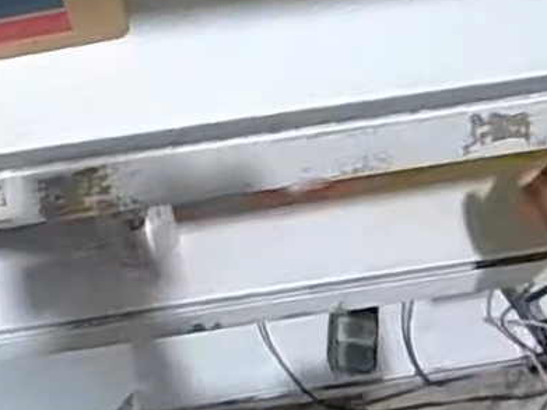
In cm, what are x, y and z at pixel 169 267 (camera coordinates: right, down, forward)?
(-8.7, 5.1, 71.7)

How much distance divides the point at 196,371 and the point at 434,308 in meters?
0.335

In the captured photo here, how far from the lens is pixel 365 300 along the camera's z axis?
2.437 feet

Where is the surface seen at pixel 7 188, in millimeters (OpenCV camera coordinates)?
(-101, -6, 319)

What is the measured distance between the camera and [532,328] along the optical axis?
1211mm

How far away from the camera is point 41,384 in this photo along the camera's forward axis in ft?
3.829

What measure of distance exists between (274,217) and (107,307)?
15.6cm

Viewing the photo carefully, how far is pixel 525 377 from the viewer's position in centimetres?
130.7

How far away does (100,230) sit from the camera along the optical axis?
689 mm

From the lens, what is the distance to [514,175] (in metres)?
0.740

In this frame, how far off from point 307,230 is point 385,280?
7.6cm

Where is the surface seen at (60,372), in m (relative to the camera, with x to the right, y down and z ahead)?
(-0.288, 0.223, 1.172)

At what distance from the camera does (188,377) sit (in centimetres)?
121.4

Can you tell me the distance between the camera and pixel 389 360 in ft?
3.908

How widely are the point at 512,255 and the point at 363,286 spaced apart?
12.4 centimetres

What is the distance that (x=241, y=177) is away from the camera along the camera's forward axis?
335 mm

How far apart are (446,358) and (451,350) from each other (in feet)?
0.041
